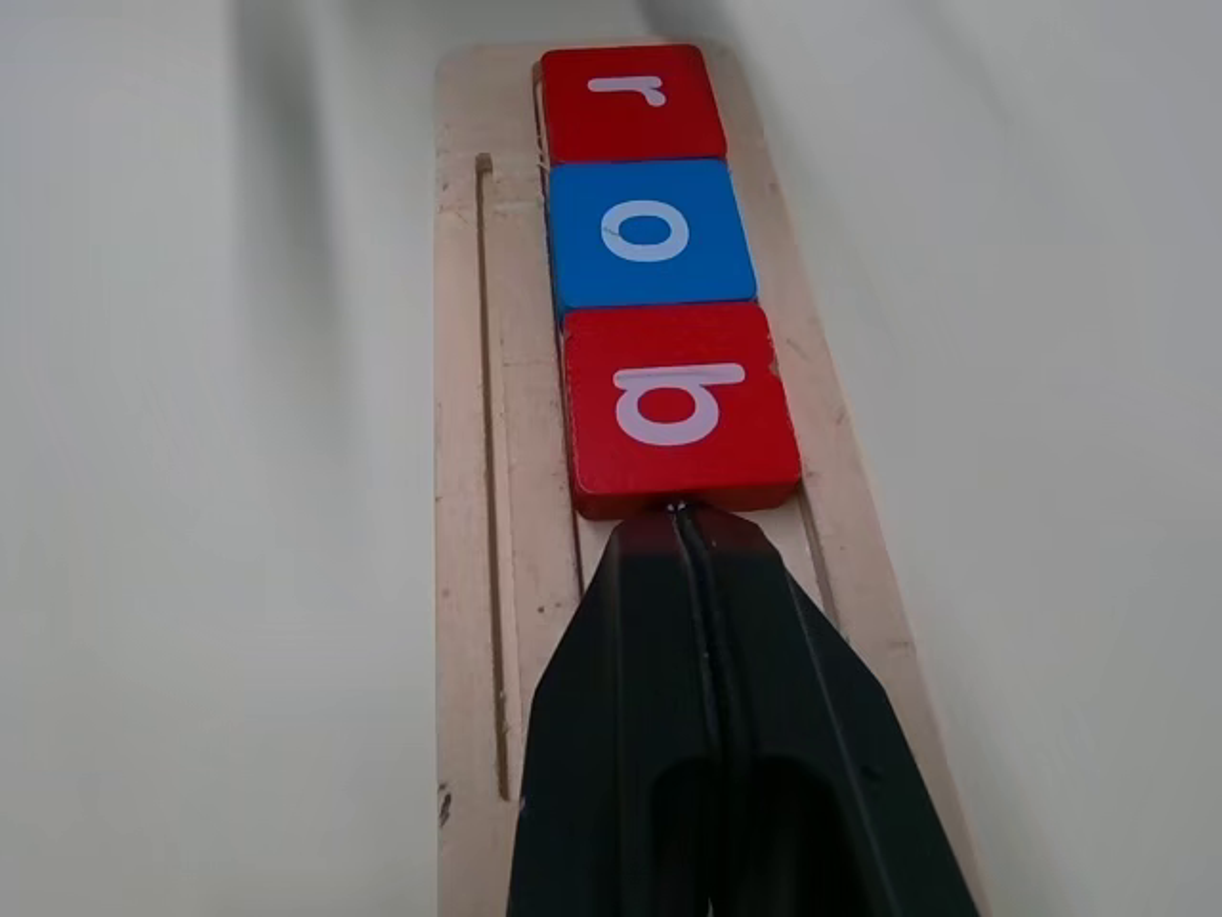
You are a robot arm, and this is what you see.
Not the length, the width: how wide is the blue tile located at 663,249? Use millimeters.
About 31 mm
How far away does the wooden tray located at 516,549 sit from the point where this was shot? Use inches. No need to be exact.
About 4 in
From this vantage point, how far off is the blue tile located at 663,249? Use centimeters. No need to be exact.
About 12 cm
